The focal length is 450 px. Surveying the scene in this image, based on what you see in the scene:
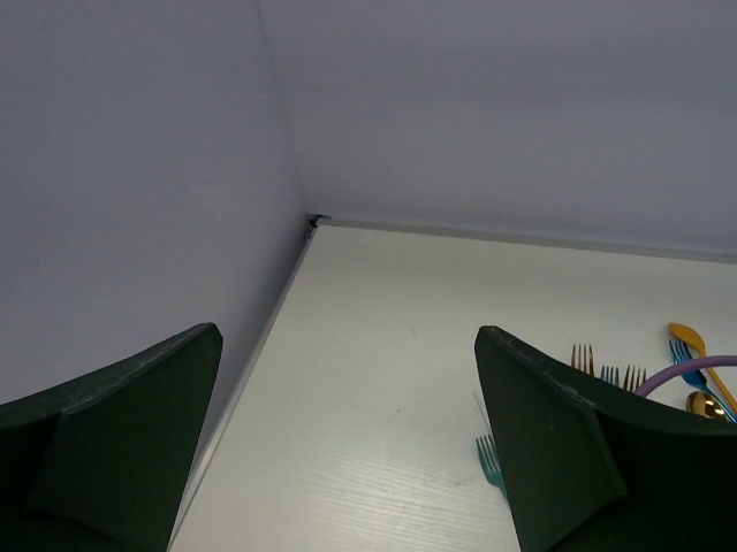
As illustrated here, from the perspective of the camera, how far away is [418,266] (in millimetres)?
676

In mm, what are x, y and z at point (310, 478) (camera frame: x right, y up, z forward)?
(-57, -208, 476)

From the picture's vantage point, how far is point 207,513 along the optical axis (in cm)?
46.1

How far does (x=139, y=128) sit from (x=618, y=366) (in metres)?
0.57

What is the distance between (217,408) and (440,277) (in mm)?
353

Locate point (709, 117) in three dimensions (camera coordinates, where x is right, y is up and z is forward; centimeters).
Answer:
(41.7, 19.9, 53.5)

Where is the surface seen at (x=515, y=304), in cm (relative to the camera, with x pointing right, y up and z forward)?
(20.5, -2.8, 60.8)

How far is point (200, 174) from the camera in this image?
0.49 meters

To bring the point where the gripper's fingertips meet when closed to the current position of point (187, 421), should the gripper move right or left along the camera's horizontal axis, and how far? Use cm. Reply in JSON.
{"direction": "left", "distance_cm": 4.3}

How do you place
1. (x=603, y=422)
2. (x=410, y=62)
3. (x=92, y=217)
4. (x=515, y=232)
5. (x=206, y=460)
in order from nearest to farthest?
1. (x=603, y=422)
2. (x=92, y=217)
3. (x=206, y=460)
4. (x=410, y=62)
5. (x=515, y=232)

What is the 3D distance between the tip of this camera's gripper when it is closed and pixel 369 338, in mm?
449

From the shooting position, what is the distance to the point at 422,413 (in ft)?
1.69

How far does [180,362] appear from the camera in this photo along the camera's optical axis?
118 millimetres

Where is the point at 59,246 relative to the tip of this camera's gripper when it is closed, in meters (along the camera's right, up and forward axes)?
(-0.227, 0.045, 0.190)

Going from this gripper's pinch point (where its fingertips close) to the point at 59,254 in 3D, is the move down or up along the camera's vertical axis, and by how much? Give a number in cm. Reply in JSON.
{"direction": "up", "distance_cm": 3.9}

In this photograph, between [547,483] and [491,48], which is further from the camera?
[491,48]

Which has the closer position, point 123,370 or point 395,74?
point 123,370

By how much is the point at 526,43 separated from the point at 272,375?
1.658 feet

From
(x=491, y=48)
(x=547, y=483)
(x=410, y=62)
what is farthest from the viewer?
(x=410, y=62)

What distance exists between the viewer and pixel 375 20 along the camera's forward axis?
1.779 ft

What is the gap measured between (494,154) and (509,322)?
0.24 m

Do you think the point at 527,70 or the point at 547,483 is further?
the point at 527,70

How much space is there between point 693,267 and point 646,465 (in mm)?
703

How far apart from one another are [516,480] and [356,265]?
0.59m

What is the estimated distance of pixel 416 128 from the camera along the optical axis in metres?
0.64

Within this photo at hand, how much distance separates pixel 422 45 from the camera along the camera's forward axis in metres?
0.55

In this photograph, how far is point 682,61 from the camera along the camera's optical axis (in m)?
0.50
